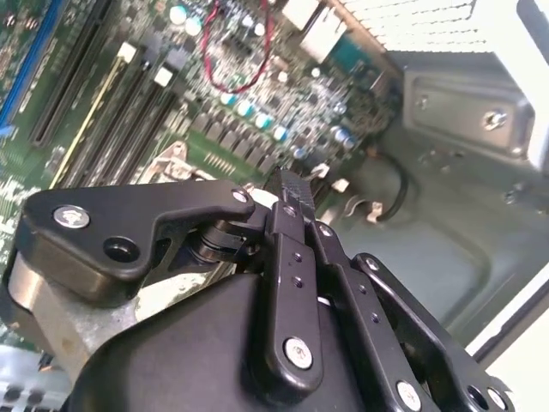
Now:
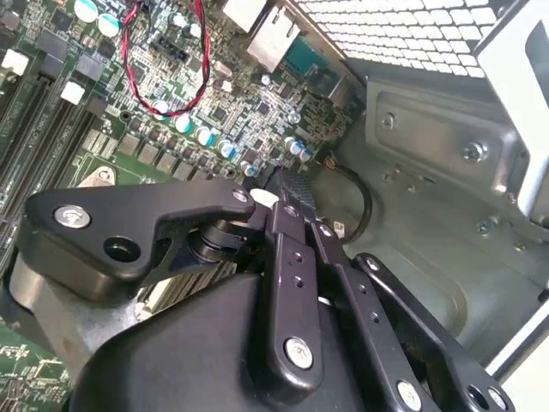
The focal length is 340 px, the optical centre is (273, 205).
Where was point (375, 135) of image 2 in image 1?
[411, 117]
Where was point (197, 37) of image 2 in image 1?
[260, 36]
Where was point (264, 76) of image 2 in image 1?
[315, 69]
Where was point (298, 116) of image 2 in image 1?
[344, 107]
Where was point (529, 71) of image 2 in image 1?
[521, 33]
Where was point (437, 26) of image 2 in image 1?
[454, 8]
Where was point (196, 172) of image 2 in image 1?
[251, 152]
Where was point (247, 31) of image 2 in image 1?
[301, 29]
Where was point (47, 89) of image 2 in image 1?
[144, 75]
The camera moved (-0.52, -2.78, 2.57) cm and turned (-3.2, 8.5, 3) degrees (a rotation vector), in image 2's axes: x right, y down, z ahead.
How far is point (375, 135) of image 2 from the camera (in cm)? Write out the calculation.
Match in image 1: (411, 117)
Lens distortion: small
Corrected for the turn = (411, 117) rotated by (3.2, -8.5, -3) degrees = (352, 95)
Parallax in y = 95 - 135 = -40 px
Pixels from centre = 95 - 205 = -110 px
Depth = (focal length * move down - pixels from centre * move ahead) / parallax = (340 * (-2.78) - (-110) * 2.57) / (-40) = (-945.2 - (-282.7)) / (-40) = -662.5 / (-40) = 16.6 cm
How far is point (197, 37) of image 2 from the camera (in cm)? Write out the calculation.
Match in image 1: (260, 36)
Lens distortion: small
Corrected for the turn = (260, 36) rotated by (3.2, -8.5, -3) degrees = (198, 10)
Parallax in y = 10 - 37 = -27 px
Pixels from centre = 10 - 205 = -195 px
Depth = (focal length * move down - pixels from centre * move ahead) / parallax = (340 * (-2.78) - (-195) * 2.57) / (-27) = (-945.2 - (-501.15)) / (-27) = -444.05 / (-27) = 16.4 cm
